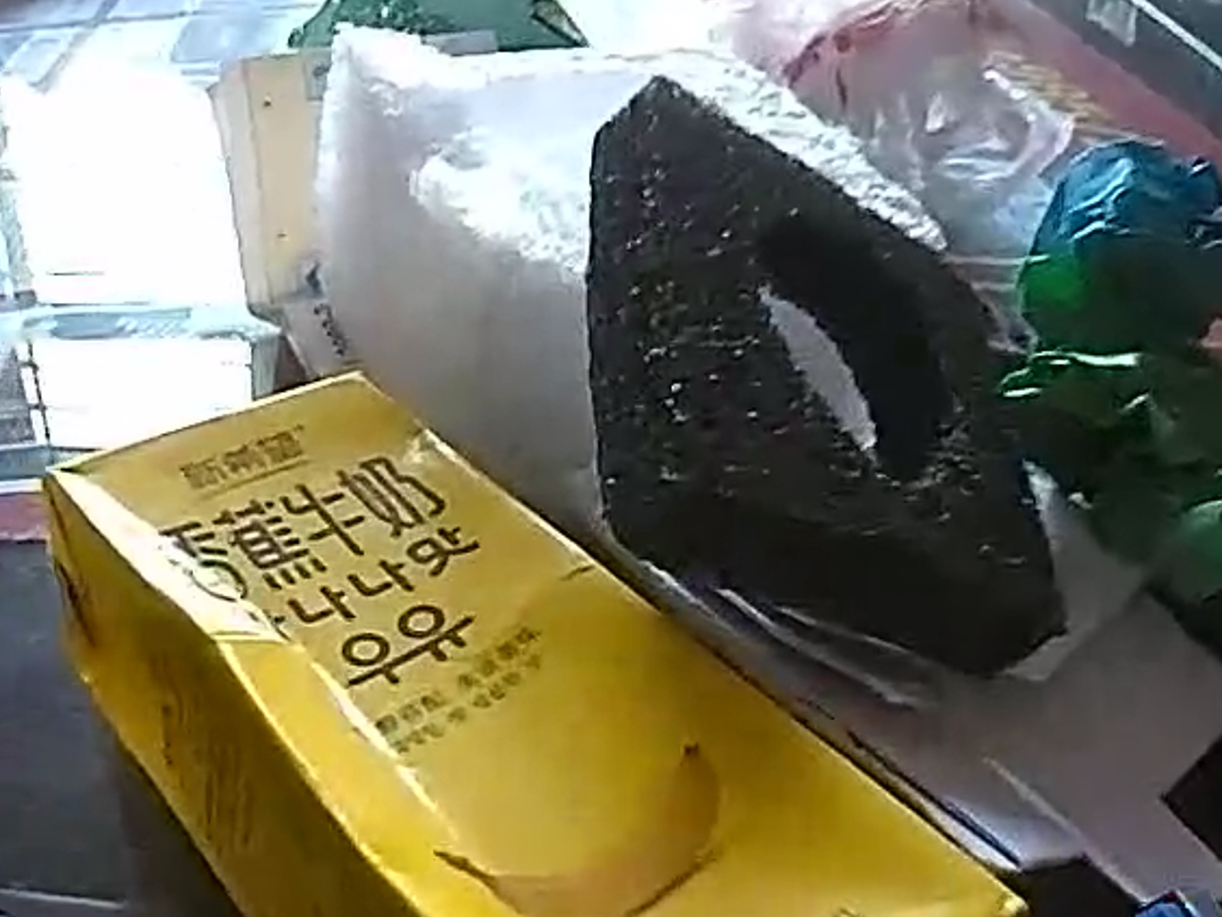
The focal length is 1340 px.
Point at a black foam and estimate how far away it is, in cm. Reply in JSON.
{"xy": [724, 465], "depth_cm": 14.6}
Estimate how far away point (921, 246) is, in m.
0.188
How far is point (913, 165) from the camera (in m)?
0.317
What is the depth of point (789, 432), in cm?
15.2
